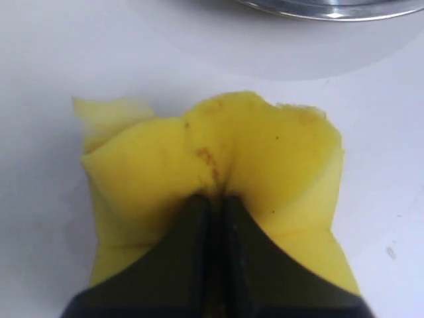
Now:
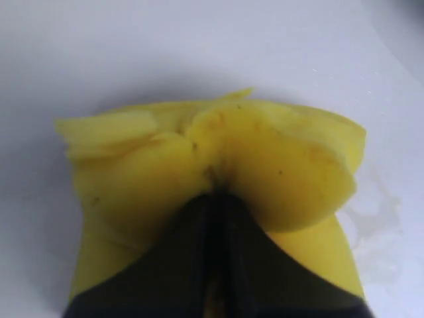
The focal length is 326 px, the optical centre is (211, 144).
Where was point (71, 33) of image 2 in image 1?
out of view
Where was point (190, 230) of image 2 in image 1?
on the gripper
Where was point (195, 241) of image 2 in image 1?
on the gripper
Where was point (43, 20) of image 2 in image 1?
out of view
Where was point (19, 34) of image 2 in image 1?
out of view
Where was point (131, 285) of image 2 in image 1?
on the gripper
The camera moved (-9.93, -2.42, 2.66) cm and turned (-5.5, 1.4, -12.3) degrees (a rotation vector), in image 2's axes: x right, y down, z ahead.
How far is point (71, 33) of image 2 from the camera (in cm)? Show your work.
Same point in image 1: out of view, so can't triangulate
Depth ≈ 14.0 cm
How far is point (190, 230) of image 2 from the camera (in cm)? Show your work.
Same point in image 1: it moves with the camera, so can't triangulate
Depth ≈ 8.9 cm
